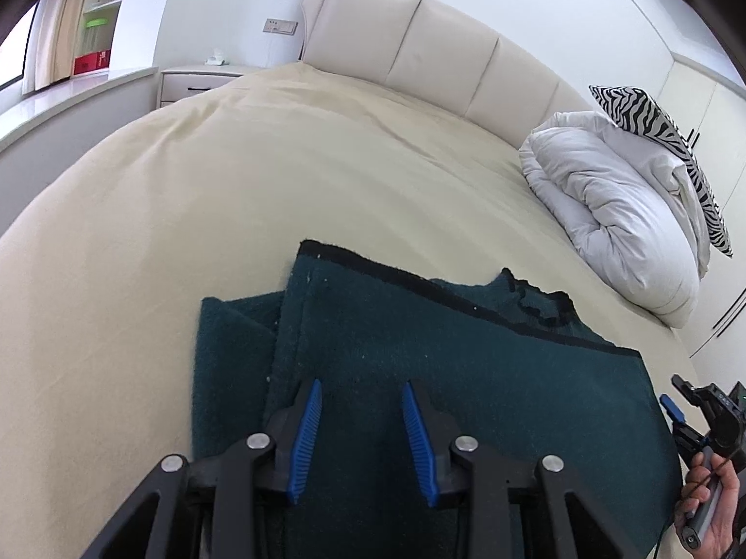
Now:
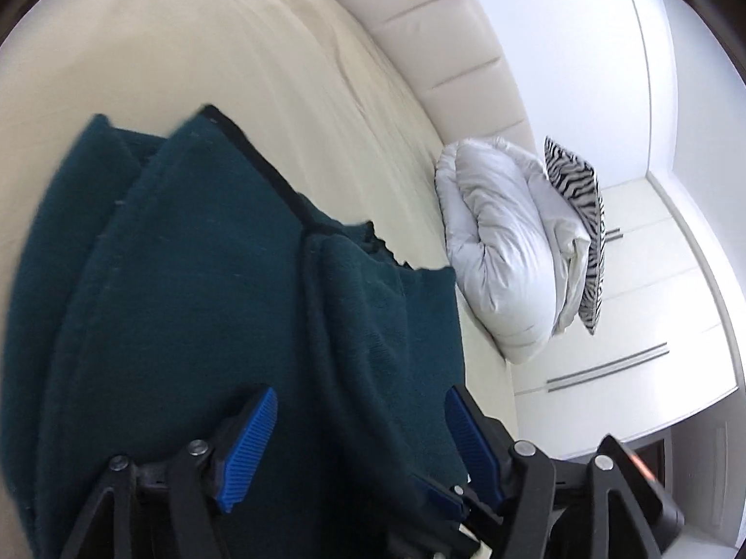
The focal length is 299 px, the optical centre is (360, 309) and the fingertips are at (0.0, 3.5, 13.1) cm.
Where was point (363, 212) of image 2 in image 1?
[494, 262]
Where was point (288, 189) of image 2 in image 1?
[421, 281]
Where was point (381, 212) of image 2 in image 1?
[507, 252]
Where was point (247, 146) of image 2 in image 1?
[363, 263]
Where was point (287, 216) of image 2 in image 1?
[432, 311]
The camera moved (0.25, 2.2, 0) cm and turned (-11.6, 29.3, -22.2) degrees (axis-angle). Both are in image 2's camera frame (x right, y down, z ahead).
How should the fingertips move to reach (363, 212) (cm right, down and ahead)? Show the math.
Match in image 1: (494, 262)
Lens distortion: too large to triangulate
Depth ~ 29.5 cm
Right of the camera ~ 0.3 cm
Down from the camera ~ -9.9 cm
Offset = (right, down, depth) - fingertips = (0.3, -9.9, 29.5) - (0.0, 3.5, 13.1) = (0.3, -13.4, 16.4) cm
Between the fingers? no
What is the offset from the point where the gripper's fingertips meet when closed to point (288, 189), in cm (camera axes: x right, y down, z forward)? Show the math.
Match in image 1: (421, 281)
Lens distortion: too large to triangulate
Depth ~ 16.6 cm
Right of the camera ~ -4.3 cm
Down from the camera ~ -7.2 cm
Offset = (right, down, depth) - fingertips = (-4.3, -7.2, 16.6) - (0.0, 3.5, 13.1) = (-4.3, -10.7, 3.5) cm
Between the fingers? no
